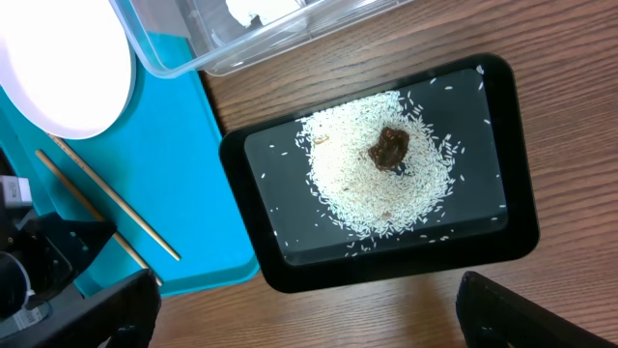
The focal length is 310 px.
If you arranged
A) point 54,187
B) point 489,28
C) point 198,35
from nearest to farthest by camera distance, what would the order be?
point 489,28 < point 198,35 < point 54,187

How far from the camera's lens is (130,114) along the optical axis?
36.8cm

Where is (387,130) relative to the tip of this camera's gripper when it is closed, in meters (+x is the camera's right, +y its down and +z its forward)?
(0.080, -0.076, 0.214)

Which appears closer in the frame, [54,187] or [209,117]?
[209,117]

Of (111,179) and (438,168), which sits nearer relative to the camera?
(438,168)

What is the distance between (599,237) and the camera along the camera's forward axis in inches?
11.80

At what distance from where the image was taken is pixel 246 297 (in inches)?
16.01

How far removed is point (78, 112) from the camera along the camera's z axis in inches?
14.72

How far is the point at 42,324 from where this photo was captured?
2.45 inches

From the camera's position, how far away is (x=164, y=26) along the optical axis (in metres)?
0.268

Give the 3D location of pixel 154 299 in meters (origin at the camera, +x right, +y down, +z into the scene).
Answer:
(-0.046, 0.039, 0.096)

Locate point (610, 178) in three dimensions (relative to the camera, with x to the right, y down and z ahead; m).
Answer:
(0.279, 0.005, 0.285)

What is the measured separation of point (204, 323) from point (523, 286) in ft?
1.302

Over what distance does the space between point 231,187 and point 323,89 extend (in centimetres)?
14.0

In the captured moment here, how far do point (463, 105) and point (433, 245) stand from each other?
5.76 inches

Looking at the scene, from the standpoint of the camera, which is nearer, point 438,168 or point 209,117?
point 438,168

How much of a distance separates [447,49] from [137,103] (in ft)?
1.105

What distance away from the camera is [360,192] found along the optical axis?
1.095ft

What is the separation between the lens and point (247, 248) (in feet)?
1.262

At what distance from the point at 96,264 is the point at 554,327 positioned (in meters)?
0.528

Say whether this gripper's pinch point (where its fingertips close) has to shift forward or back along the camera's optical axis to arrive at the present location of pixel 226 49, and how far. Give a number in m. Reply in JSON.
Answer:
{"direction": "forward", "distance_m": 0.128}

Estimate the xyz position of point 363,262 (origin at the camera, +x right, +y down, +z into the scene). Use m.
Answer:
(0.064, 0.101, 0.352)

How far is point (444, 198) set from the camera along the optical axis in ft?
1.046

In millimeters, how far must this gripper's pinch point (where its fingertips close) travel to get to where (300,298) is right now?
318

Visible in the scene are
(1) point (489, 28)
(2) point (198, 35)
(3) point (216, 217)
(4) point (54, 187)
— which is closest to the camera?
(1) point (489, 28)

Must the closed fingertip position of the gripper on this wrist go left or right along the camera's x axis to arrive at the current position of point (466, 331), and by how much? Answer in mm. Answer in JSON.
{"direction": "right", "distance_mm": 47}

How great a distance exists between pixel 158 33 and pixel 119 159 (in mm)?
198
